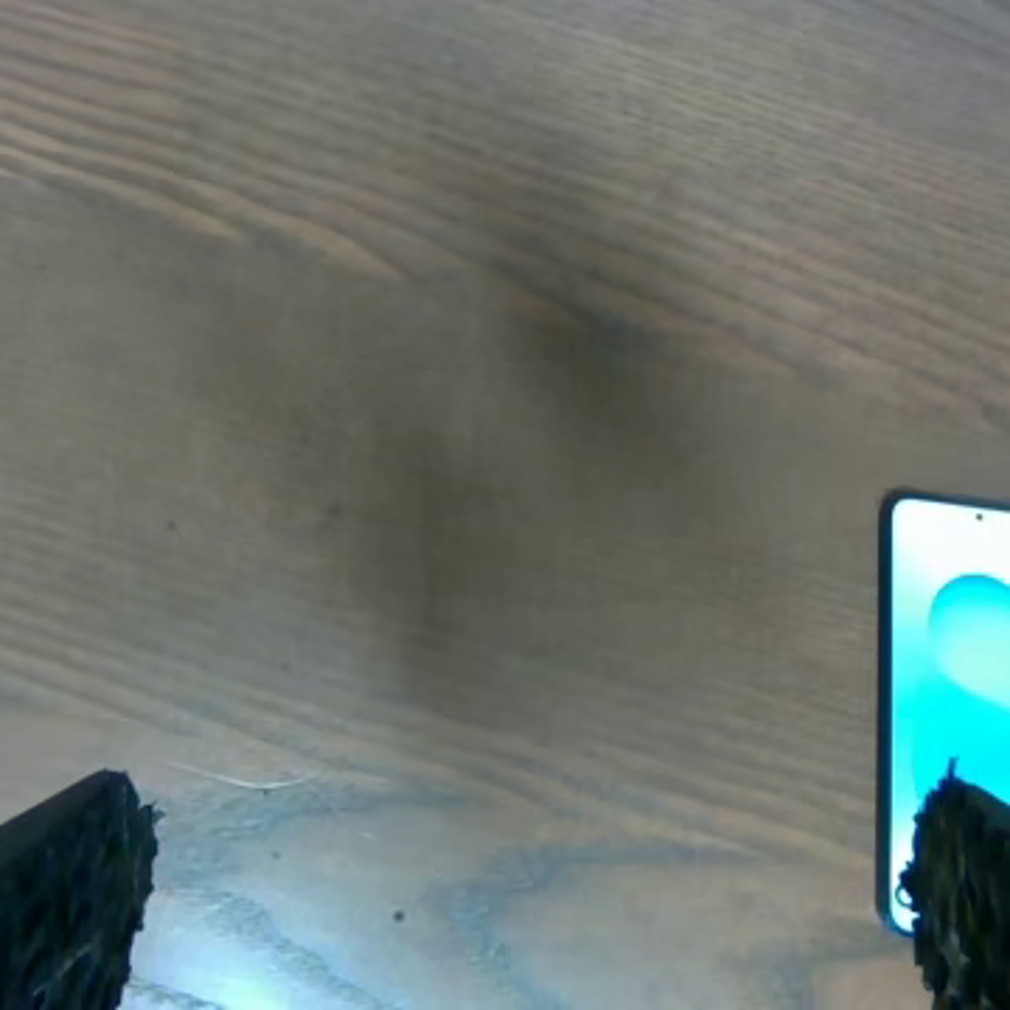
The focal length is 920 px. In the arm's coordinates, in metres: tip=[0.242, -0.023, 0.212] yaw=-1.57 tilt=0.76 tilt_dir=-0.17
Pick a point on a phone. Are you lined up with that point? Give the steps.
Phone: pixel (977, 711)
Going straight down, the gripper lands at: (431, 792)
Gap right in the picture ~ 0.201 m
Gap up in the picture ~ 0.029 m
Picture right, in the arm's axes = (cos(yaw), sin(yaw)) = (cos(-1.57), sin(-1.57)) = (0.001, -1.000)
Picture up, in the arm's axes = (-sin(yaw), cos(yaw)) = (1.000, 0.001)
Move = gap right * picture right + gap up * picture up = 0.201 * (0.001, -1.000) + 0.029 * (1.000, 0.001) = (0.029, -0.201) m
Target = tip + move = (0.242, -0.023) + (0.029, -0.201) = (0.271, -0.224) m
Distance to move = sqrt(0.029**2 + (-0.201)**2) = 0.203 m
Lined up (within 0.02 m)? 0.203 >= 0.02, so no
